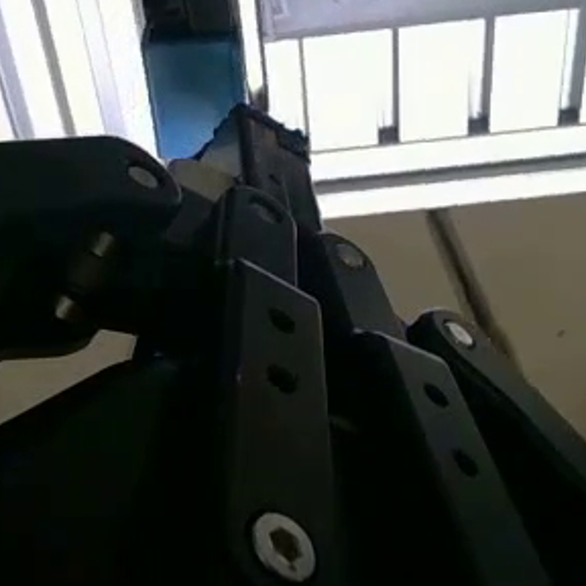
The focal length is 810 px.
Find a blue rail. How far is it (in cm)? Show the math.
Location: (194, 102)
Opposite edges: (151, 100), (242, 92)
Size in pixels = sqrt((242 - 151)^2 + (100 - 92)^2) = 91 px
Physical size: about 1.9 cm
Depth = focal length * physical size / size in pixels = 810 * 1.9 / 91 = 16.9 cm
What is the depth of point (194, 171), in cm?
13.7
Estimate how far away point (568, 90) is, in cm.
34.7
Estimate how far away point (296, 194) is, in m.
0.144
